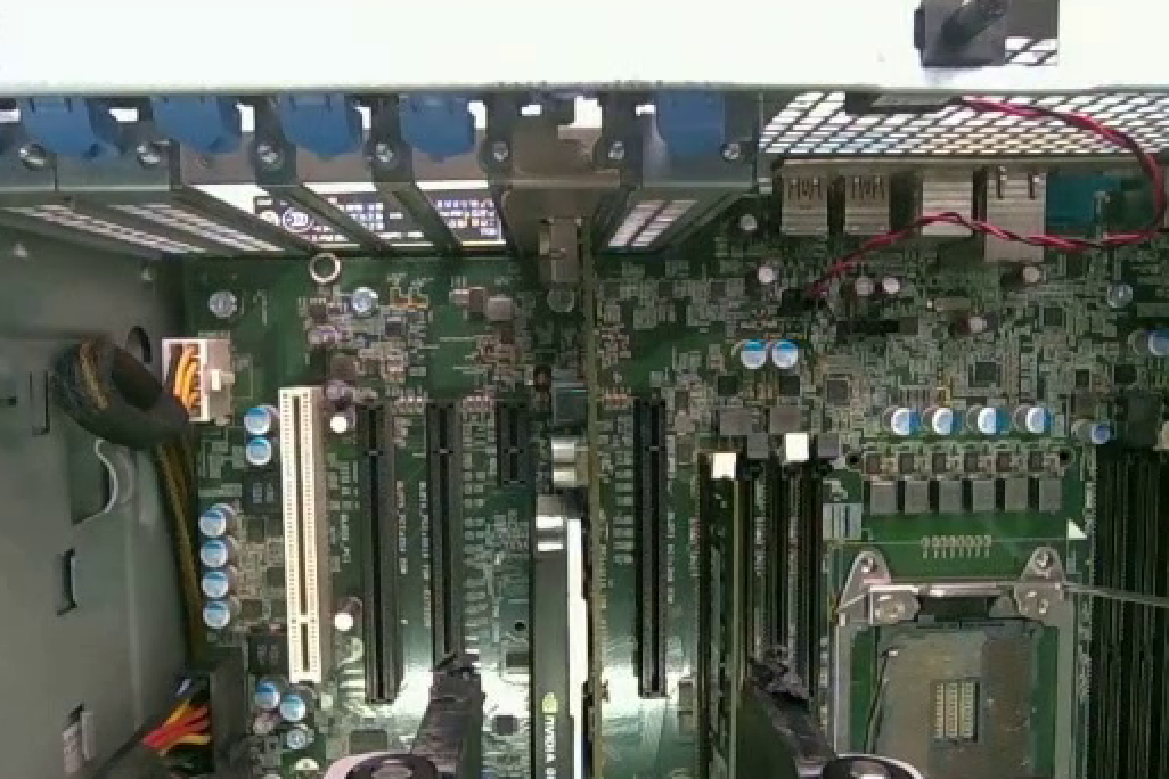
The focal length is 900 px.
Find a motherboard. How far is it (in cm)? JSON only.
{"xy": [625, 486], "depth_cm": 27.0}
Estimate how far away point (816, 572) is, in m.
0.273
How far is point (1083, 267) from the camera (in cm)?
27.2
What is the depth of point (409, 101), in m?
0.142
